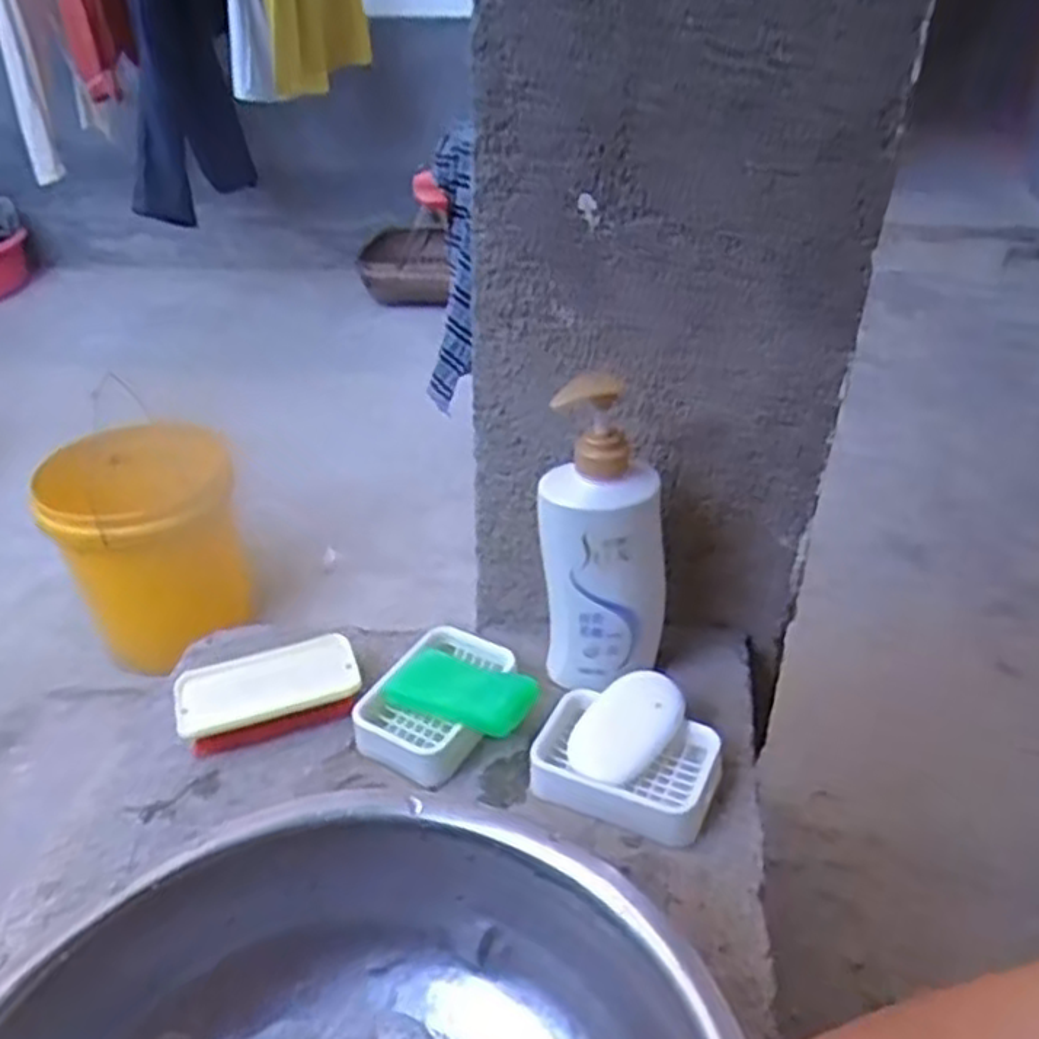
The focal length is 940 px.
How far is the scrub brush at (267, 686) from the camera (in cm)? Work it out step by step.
Edges: (175, 719), (360, 669)
Actual size across the view ≈ 14.2 cm
Size in the image = √((360 - 175)² + (719 - 669)²) = 192 px
Depth = focal length · actual size / size in the image = 940 · 14.2 / 192 = 69.5 cm
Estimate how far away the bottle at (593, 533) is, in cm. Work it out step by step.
Edges: (591, 372), (608, 685)
Actual size across the view ≈ 21.7 cm
Size in the image = √((608 - 591)² + (685 - 372)²) = 313 px
Depth = focal length · actual size / size in the image = 940 · 21.7 / 313 = 65.2 cm
